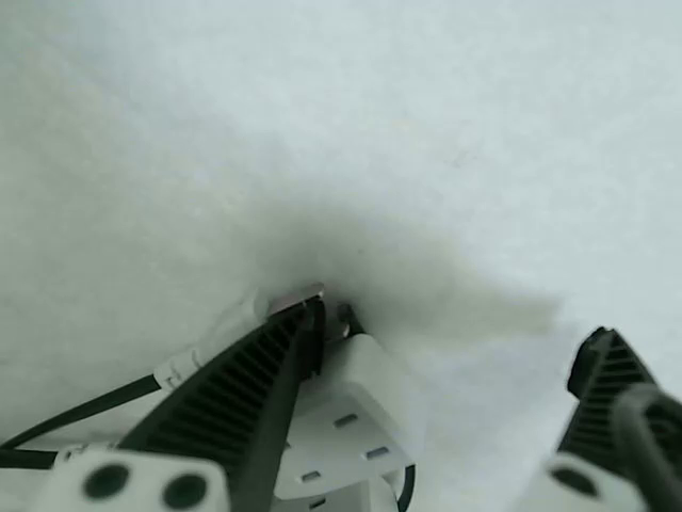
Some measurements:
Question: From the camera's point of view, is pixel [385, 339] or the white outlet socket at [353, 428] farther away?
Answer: pixel [385, 339]

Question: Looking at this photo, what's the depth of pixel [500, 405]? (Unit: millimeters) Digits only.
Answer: 181

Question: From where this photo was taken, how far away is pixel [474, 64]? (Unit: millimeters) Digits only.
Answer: 111

